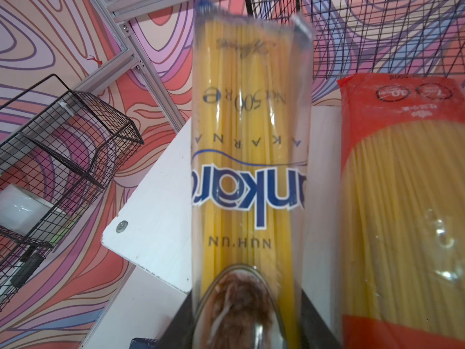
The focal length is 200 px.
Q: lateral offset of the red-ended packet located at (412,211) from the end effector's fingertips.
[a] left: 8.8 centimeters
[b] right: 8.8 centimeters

b

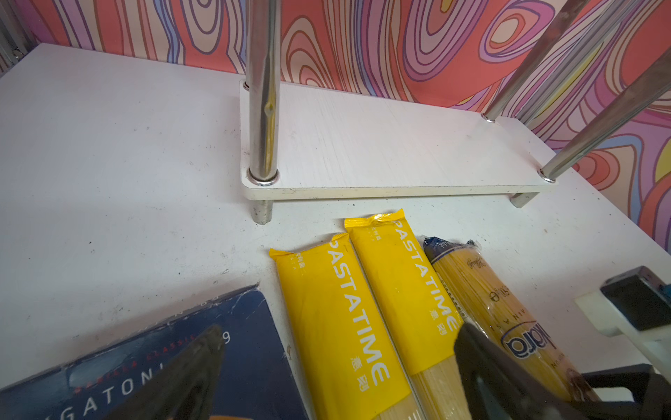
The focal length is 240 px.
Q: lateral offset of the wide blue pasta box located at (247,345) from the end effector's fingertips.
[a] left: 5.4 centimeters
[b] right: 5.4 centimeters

a

